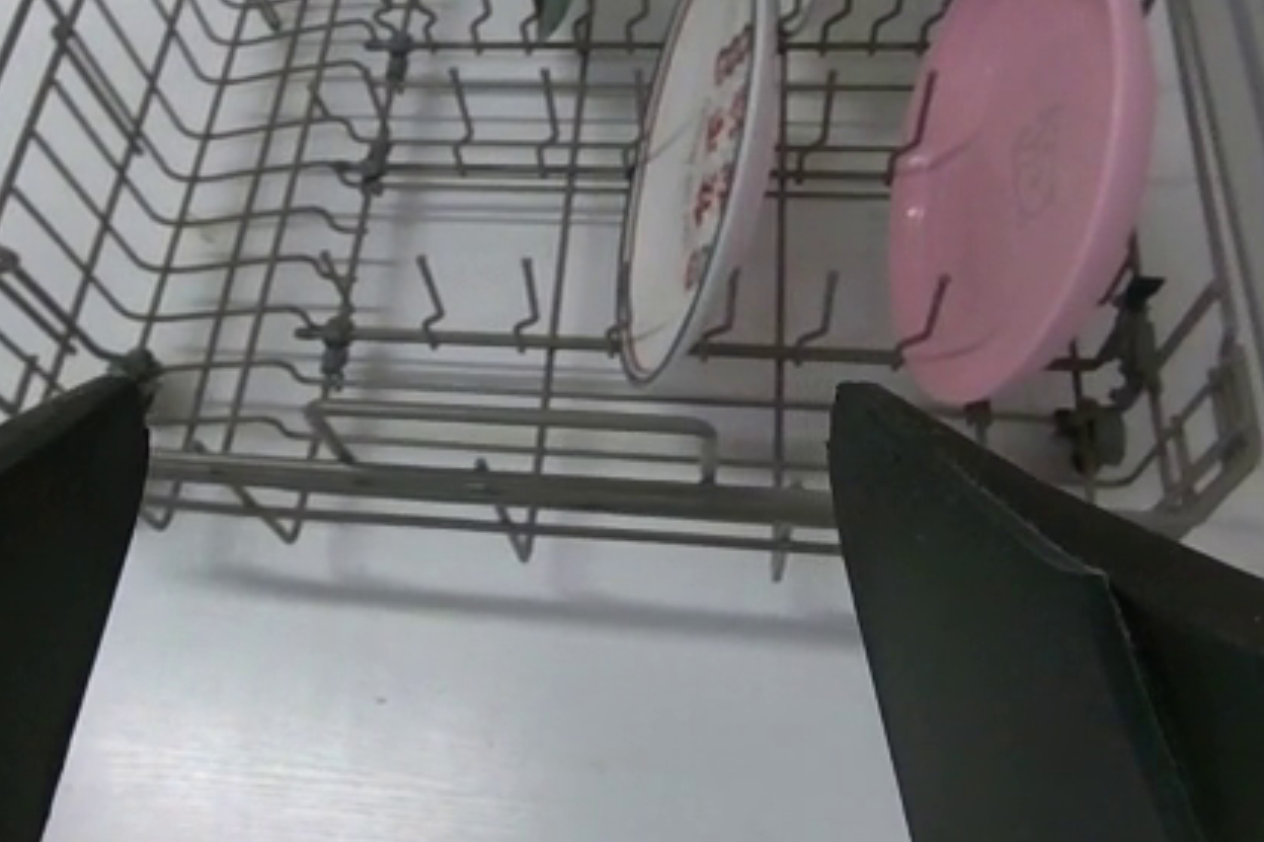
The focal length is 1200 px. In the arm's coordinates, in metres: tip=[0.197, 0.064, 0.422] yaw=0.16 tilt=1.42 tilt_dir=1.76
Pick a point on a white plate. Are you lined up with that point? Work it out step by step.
White plate: pixel (706, 132)
Going straight down, the gripper lands at: (671, 806)
Error right in the image: about 0.036 m
Error up in the image: about 0.276 m
Image right, in the arm's axes = (cos(yaw), sin(yaw)) = (cos(0.16), sin(0.16)) = (0.987, 0.159)
Image up, in the arm's axes = (-sin(yaw), cos(yaw)) = (-0.159, 0.987)
Move = error right * image right + error up * image up = 0.036 * (0.987, 0.159) + 0.276 * (-0.159, 0.987) = (-0.008, 0.278) m
Target = tip + move = (0.197, 0.064) + (-0.008, 0.278) = (0.189, 0.342) m
Distance to move = sqrt((-0.008)^2 + 0.278^2) = 0.278 m
Lined up (within 0.02 m)? 0.278 >= 0.02, so no
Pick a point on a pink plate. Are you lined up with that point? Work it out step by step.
Pink plate: pixel (1031, 117)
Going straight down, the gripper lands at: (671, 806)
Error right in the image: about 0.171 m
Error up in the image: about 0.248 m
Image right, in the arm's axes = (cos(yaw), sin(yaw)) = (cos(0.16), sin(0.16)) = (0.987, 0.159)
Image up, in the arm's axes = (-sin(yaw), cos(yaw)) = (-0.159, 0.987)
Move = error right * image right + error up * image up = 0.171 * (0.987, 0.159) + 0.248 * (-0.159, 0.987) = (0.129, 0.272) m
Target = tip + move = (0.197, 0.064) + (0.129, 0.272) = (0.326, 0.336) m
Distance to move = sqrt(0.129^2 + 0.272^2) = 0.301 m
Lined up (within 0.02 m)? 0.301 >= 0.02, so no
